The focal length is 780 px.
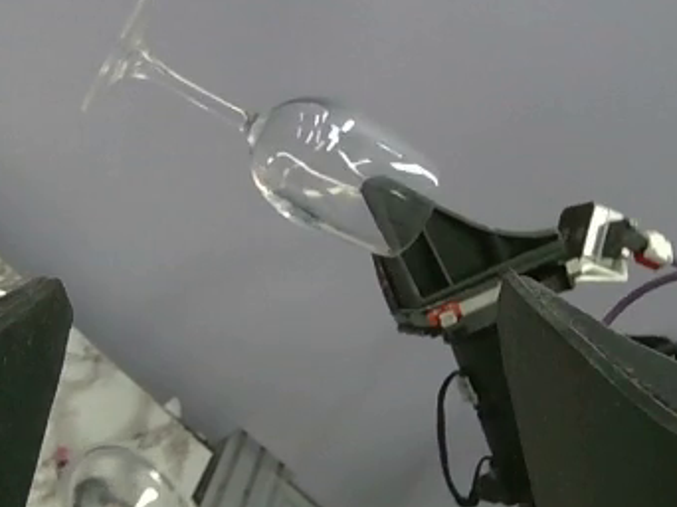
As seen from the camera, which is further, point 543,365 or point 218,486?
point 218,486

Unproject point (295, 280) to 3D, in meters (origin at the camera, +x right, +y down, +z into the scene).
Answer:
(-0.044, 0.027, 0.810)

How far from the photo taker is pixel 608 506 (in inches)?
3.92

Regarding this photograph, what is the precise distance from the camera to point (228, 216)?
79.0 cm

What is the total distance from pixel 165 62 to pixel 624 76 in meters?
0.418

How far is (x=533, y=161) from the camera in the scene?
0.711 m

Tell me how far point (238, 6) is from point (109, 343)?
398 mm

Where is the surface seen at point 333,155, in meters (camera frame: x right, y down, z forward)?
(-0.003, -0.050, 0.391)

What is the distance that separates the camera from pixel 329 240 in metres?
0.783

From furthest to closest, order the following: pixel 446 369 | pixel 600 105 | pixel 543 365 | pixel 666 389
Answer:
pixel 446 369 → pixel 600 105 → pixel 543 365 → pixel 666 389

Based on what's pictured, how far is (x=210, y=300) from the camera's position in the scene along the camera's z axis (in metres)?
0.836

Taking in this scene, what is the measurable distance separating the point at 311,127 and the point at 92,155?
46.1 centimetres

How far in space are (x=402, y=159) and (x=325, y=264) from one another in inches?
15.43

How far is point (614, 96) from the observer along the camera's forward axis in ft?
2.206

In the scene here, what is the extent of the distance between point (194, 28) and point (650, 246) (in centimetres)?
44.7

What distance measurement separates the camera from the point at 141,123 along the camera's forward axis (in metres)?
0.759

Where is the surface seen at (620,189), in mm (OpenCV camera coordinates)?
(257, -59, 710)

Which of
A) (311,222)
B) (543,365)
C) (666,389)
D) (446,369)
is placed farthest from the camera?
(446,369)

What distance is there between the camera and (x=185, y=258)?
0.819 m

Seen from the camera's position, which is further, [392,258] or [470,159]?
[470,159]

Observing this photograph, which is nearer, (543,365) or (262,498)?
(543,365)

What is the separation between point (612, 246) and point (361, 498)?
0.559 meters

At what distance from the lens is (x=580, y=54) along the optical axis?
0.661 metres
